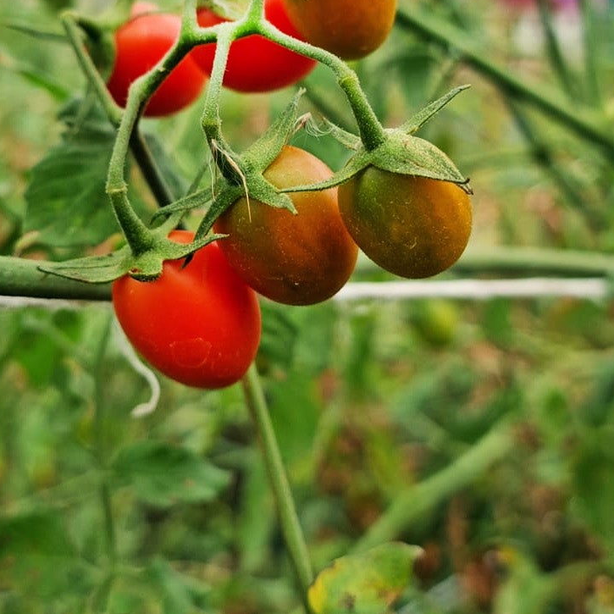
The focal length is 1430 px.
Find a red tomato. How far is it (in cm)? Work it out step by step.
Location: (192, 319)
Edges: (119, 278), (251, 366)
Apparent size = √((251 − 119)² + (366 − 278)²) = 159 px
True size ≈ 3.1 cm
Depth = focal length × true size / apparent size = 1430 × 3.1 / 159 = 27.9 cm
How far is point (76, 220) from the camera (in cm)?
33.5
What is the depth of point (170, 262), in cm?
28.2
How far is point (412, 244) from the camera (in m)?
0.264
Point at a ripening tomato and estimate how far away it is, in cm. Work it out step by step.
Location: (290, 236)
Edges: (285, 146), (295, 306)
Apparent size = √((295 − 285)² + (306 − 146)²) = 160 px
True size ≈ 3.0 cm
Depth = focal length × true size / apparent size = 1430 × 3.0 / 160 = 26.8 cm
